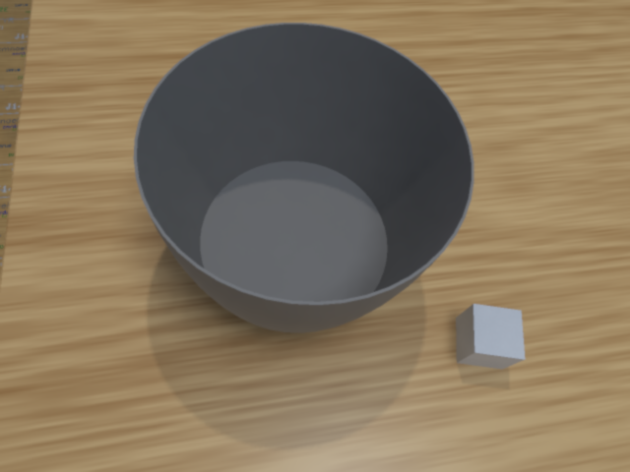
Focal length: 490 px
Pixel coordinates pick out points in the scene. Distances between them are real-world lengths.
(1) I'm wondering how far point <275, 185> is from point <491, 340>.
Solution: 7.1 inches
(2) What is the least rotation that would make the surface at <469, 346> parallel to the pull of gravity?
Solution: 0°
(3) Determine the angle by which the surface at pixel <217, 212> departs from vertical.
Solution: 90°
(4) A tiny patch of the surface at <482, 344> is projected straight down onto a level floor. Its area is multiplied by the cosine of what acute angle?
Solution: 0°
